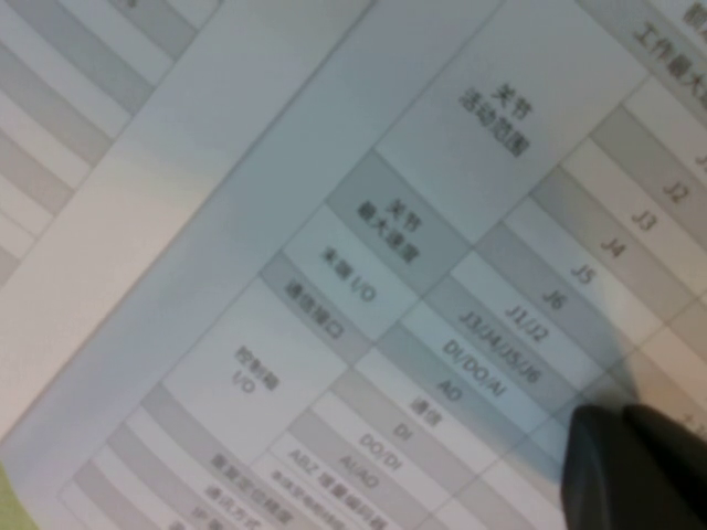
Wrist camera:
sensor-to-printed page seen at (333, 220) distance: 11.2 cm
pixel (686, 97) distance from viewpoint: 9.9 cm
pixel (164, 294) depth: 12.2 cm
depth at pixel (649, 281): 10.8 cm
